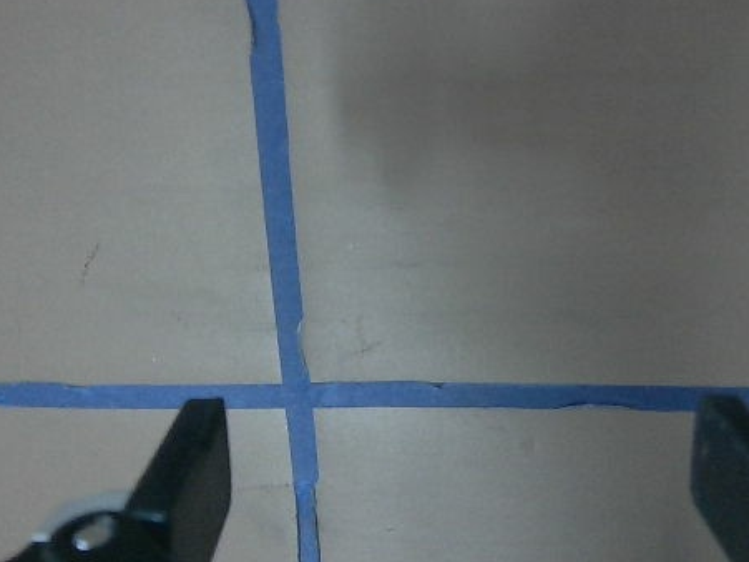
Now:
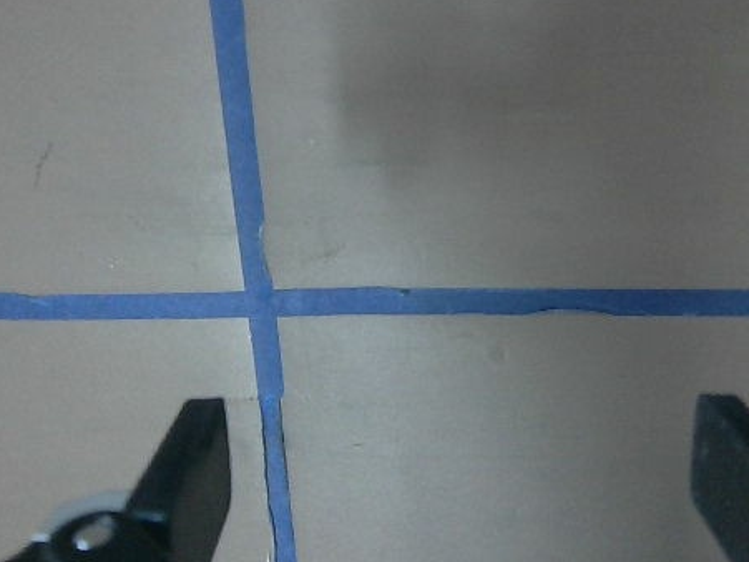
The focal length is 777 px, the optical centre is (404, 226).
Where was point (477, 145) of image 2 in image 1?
[510, 250]
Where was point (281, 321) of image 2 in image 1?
[317, 412]
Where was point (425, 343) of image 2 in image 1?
[457, 434]
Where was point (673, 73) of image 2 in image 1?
[700, 186]
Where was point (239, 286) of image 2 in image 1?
[277, 379]
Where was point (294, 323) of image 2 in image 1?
[330, 414]
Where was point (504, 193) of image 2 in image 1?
[535, 295]
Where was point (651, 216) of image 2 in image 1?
[678, 319]
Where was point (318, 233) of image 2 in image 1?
[354, 330]
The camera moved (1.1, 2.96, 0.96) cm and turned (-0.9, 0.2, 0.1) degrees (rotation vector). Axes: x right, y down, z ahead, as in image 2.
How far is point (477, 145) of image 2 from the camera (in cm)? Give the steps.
In image 1: (510, 250)
Lens distortion: small
Without the rotation = (510, 250) rotated by (0.9, -0.2, -0.1) degrees = (507, 238)
Disparity in y = 238 - 145 = 93 px
Pixels from centre = 238 - 226 = 12 px
Depth = (focal length · move down - pixels from centre · move ahead) / disparity = (777 · 2.96 - 12 · 0.96) / 93 = (2299.92 - 11.52) / 93 = 2288.4 / 93 = 24.6 cm
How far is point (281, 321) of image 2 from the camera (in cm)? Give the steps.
In image 1: (317, 412)
Lens distortion: small
Without the rotation = (317, 412) rotated by (0.9, -0.2, -0.1) degrees = (315, 399)
Disparity in y = 399 - 321 = 78 px
Pixels from centre = 399 - 226 = 173 px
Depth = (focal length · move down - pixels from centre · move ahead) / disparity = (777 · 2.96 - 173 · 0.96) / 78 = (2299.92 - 166.08) / 78 = 2133.84 / 78 = 27.4 cm
